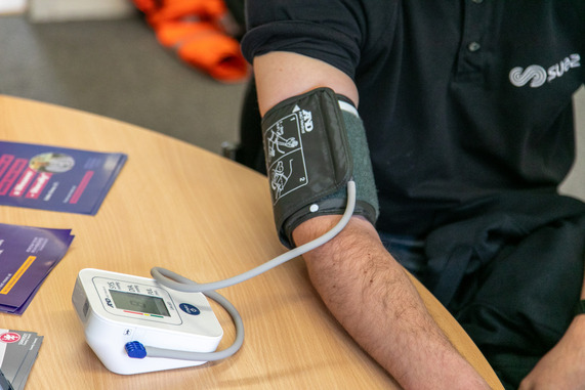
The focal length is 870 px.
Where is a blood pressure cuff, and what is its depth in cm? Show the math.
Pixel: (316, 160)
Edges: (293, 246), (314, 90)
Span in the image = sqrt((314 - 293)^2 + (246 - 90)^2) = 157 px
Real span: about 14.6 cm
Depth = focal length * real span / span in the image = 870 * 14.6 / 157 = 80.9 cm
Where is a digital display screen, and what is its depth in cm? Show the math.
Pixel: (139, 303)
Edges: (110, 293), (168, 310)
Span in the image = sqrt((168 - 110)^2 + (310 - 293)^2) = 60 px
Real span: about 5.0 cm
Depth = focal length * real span / span in the image = 870 * 5.0 / 60 = 72.5 cm
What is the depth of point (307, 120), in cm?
81.1
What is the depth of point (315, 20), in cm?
85.0
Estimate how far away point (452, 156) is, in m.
1.027
